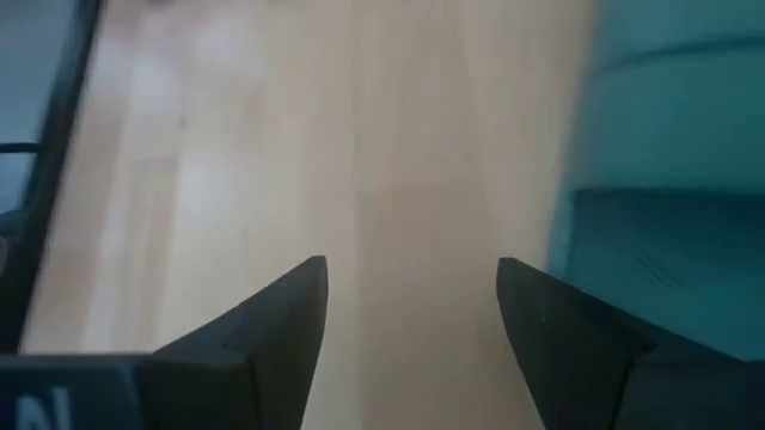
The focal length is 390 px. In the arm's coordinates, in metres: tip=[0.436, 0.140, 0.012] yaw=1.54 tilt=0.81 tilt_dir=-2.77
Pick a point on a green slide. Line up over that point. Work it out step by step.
Green slide: at (669, 157)
Spot straight below the gripper: (440, 291)
Offset right in the image ~ 0.070 m
Offset up in the image ~ 0.031 m
Image right, in the arm's axes = (cos(yaw), sin(yaw)) = (cos(1.54), sin(1.54)) = (0.031, 1.000)
Image up, in the arm's axes = (-sin(yaw), cos(yaw)) = (-1.000, 0.031)
Move = offset right * image right + offset up * image up = 0.070 * (0.031, 1.000) + 0.031 * (-1.000, 0.031) = (-0.029, 0.071) m
Target = tip + move = (0.436, 0.140) + (-0.029, 0.071) = (0.407, 0.211) m
Length of the move = sqrt((-0.029)**2 + 0.071**2) = 0.077 m
Lined up to begin with (within 0.02 m)? 0.077 >= 0.02, so no
